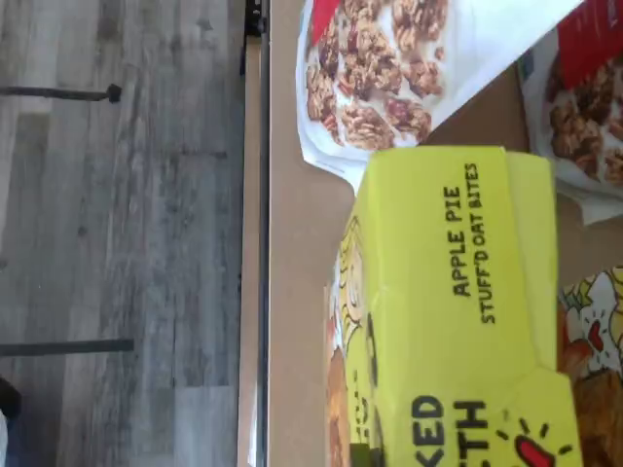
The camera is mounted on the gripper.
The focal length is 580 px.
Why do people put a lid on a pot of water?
A lid traps heat so the water boils faster.
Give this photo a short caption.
Snack packages seen from above
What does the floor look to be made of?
Grey wood-look planks
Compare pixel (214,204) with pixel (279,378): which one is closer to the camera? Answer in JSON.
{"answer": "pixel (279,378)"}
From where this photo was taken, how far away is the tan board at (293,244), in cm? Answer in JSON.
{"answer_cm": 29.9}
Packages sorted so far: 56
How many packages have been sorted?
So far, 56 packages have been sorted.
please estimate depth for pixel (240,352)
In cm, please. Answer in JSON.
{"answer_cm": 91.8}
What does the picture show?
A yellow package of apple pie oat bites is in front of other snack bags on a brown surface, with a grey plank floor to the left.
